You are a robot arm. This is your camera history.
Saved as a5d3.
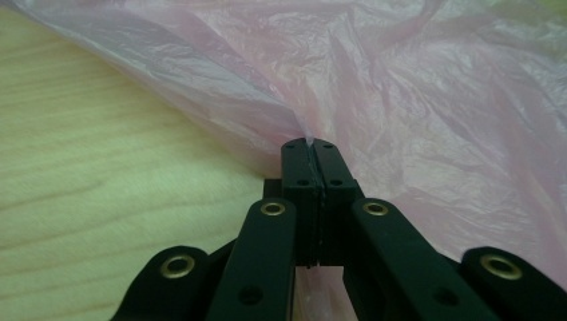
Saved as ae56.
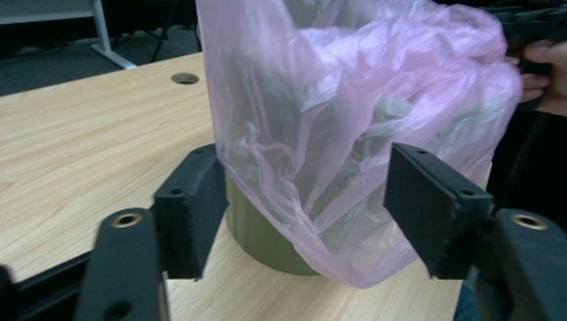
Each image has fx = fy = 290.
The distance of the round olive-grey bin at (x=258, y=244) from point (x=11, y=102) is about 0.409 meters.
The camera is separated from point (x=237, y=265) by 0.274 meters.
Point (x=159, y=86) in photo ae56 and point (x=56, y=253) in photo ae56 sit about 0.326 meters from each other.
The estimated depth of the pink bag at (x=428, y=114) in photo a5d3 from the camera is 0.128 meters.
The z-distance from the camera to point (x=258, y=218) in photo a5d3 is 0.070 meters.
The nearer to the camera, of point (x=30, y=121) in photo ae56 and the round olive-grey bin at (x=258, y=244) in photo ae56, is the round olive-grey bin at (x=258, y=244) in photo ae56.
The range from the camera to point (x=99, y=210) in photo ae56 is 0.292 meters.
